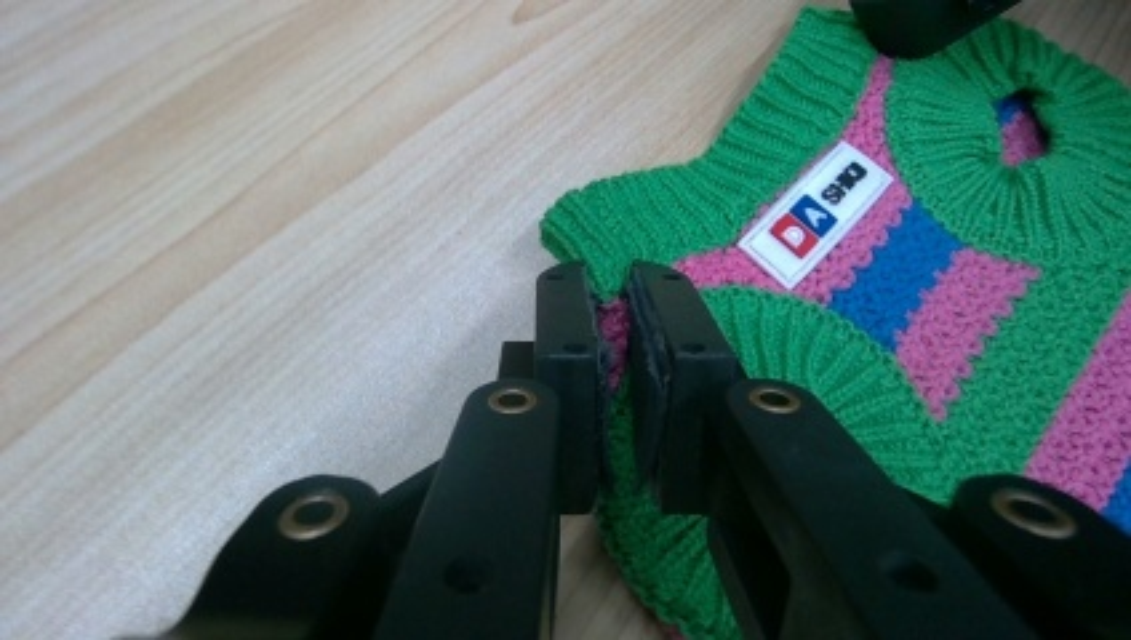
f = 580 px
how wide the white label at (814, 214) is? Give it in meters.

0.014 m

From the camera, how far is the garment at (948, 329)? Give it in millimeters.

104 mm

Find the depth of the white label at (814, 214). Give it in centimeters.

11.2 cm

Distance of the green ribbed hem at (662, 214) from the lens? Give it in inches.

4.4 in

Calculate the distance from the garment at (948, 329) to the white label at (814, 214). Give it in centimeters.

3.1 cm

